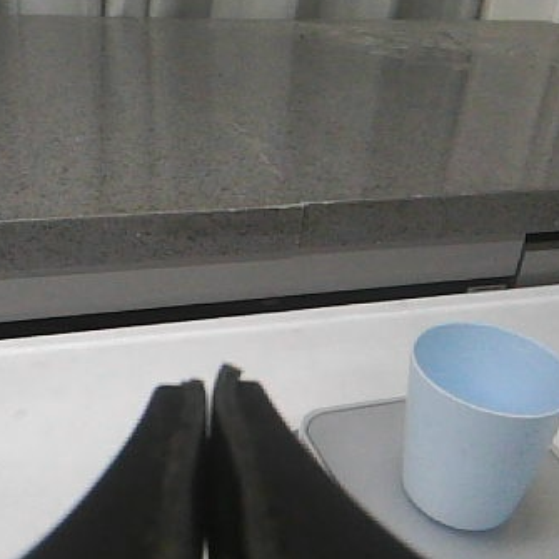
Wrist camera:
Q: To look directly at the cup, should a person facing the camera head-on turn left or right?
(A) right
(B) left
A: (B) left
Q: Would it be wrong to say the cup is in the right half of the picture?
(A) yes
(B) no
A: (B) no
